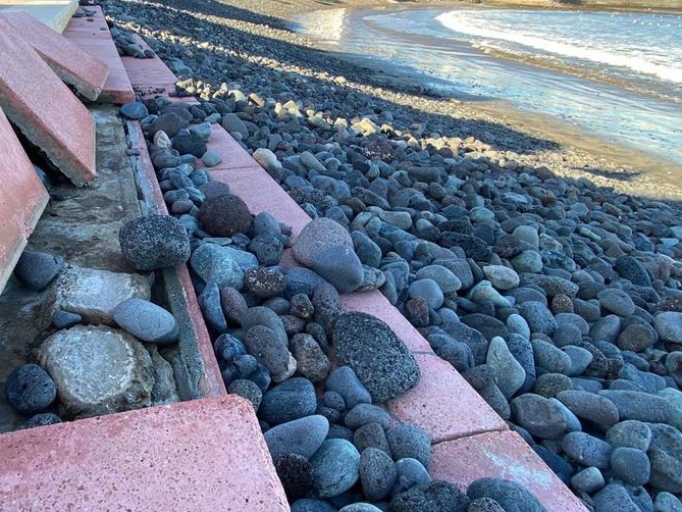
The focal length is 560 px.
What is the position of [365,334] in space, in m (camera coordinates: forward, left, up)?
(1.89, -0.07, -0.25)

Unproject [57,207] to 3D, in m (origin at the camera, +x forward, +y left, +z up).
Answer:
(2.06, 1.13, 0.19)

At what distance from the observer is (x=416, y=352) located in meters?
1.99

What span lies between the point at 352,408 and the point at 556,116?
992cm

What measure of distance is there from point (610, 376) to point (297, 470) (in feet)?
5.94

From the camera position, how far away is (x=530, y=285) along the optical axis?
3.30 metres

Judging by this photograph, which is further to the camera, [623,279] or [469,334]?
[623,279]

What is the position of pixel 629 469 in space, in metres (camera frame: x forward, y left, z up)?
(2.07, -0.92, -0.69)

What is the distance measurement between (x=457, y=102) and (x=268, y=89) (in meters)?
4.82

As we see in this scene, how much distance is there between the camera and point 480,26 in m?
36.6

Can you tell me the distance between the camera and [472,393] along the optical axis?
1.89 m

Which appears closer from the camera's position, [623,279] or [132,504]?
[132,504]

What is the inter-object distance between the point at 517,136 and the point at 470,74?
6732mm

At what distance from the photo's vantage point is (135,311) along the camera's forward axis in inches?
57.7

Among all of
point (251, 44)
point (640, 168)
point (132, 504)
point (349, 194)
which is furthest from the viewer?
point (251, 44)

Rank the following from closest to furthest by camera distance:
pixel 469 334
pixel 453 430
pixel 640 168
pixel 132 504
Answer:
1. pixel 132 504
2. pixel 453 430
3. pixel 469 334
4. pixel 640 168

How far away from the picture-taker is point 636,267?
159 inches

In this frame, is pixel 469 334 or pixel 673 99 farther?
pixel 673 99

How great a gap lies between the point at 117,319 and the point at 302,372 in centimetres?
64

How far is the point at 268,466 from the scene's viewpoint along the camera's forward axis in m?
1.02

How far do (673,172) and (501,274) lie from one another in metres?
5.98

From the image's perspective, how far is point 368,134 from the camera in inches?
230

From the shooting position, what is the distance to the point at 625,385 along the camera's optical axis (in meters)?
2.63
